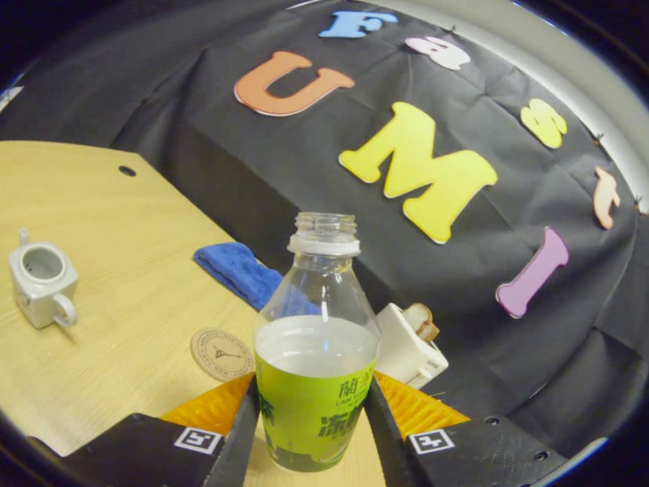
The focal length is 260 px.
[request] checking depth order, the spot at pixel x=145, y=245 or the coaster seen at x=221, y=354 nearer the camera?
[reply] The coaster seen at x=221, y=354.
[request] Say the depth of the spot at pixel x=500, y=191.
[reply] 21.3 in.
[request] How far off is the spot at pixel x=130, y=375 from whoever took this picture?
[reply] 6.1 in.
